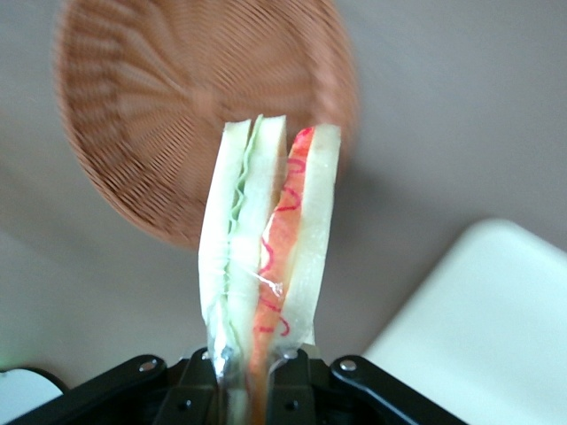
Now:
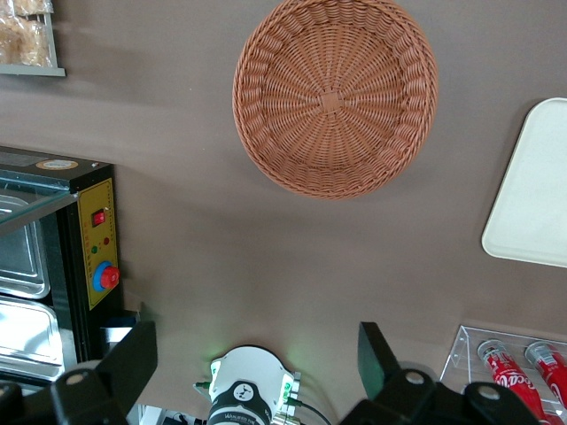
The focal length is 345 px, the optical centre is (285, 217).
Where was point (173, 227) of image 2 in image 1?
out of view
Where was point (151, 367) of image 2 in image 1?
on the gripper
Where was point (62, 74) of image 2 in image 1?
out of view
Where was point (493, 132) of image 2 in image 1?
[417, 235]
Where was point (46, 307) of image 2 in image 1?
out of view
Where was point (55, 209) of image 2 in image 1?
out of view
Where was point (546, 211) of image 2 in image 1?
[449, 364]
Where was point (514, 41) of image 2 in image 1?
[485, 119]
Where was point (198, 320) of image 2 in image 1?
out of view
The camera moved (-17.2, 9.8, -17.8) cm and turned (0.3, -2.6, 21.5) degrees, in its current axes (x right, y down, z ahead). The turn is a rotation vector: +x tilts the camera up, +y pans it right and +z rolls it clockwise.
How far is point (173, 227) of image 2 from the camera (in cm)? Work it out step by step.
Match in image 1: out of view, so can't triangulate
Depth by eye ≈ 66.7 cm
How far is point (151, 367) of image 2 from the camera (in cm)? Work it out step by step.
Match in image 1: it moves with the camera, so can't triangulate
Depth by eye ≈ 14.2 cm
